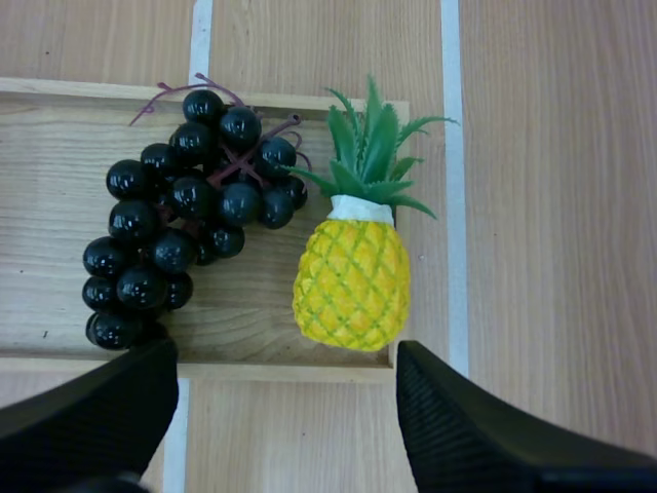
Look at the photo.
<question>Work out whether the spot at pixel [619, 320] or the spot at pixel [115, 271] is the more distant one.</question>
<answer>the spot at pixel [619, 320]</answer>
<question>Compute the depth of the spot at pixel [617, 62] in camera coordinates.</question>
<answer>Maybe 267 mm.</answer>
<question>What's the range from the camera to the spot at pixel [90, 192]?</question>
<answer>Its depth is about 230 mm.</answer>
